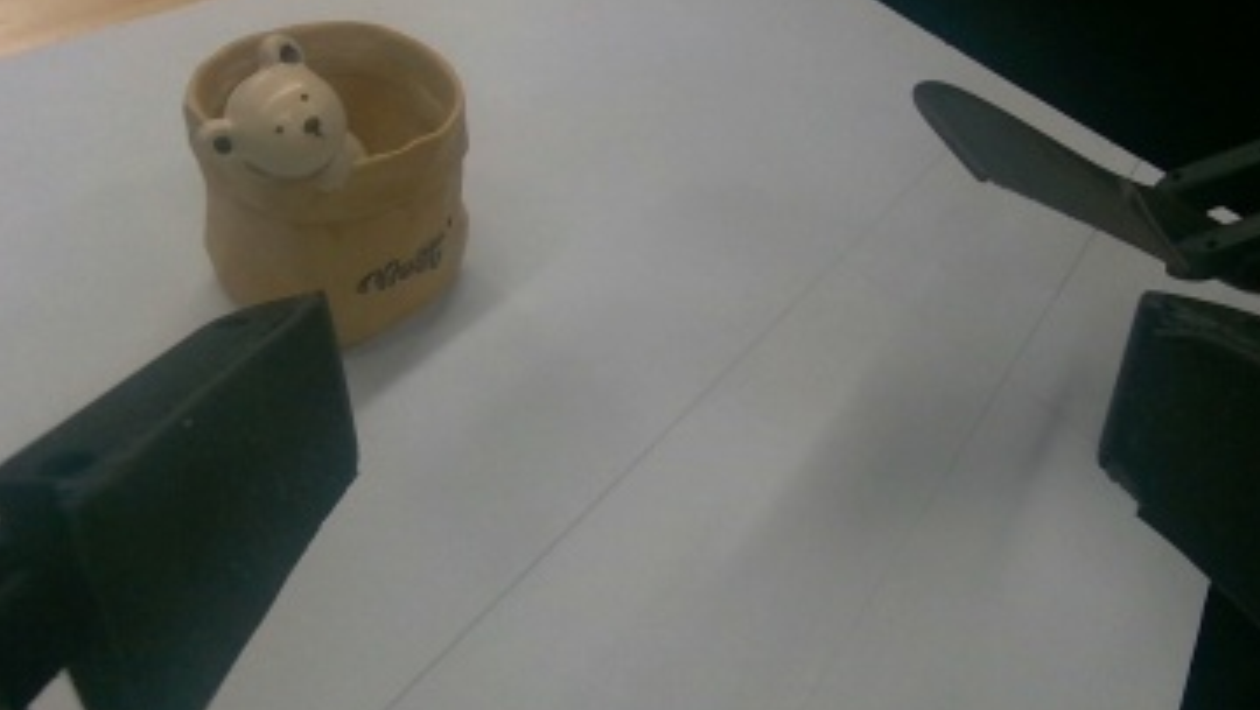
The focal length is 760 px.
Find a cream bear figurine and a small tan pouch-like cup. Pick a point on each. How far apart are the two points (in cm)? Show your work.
Cream bear figurine: at (285, 134), depth ≈ 18.5 cm
Small tan pouch-like cup: at (362, 239), depth ≈ 22.8 cm
Difference across the image ≈ 1.7 cm
Depth difference = 22.8 - 18.5 = 4.3 cm
Straight-line distance = √(difference across the image² + depth difference²) = √(1.7² + 4.3²) = 4.6 cm
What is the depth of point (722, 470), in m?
0.276
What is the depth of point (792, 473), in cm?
28.3
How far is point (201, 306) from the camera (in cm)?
26.2
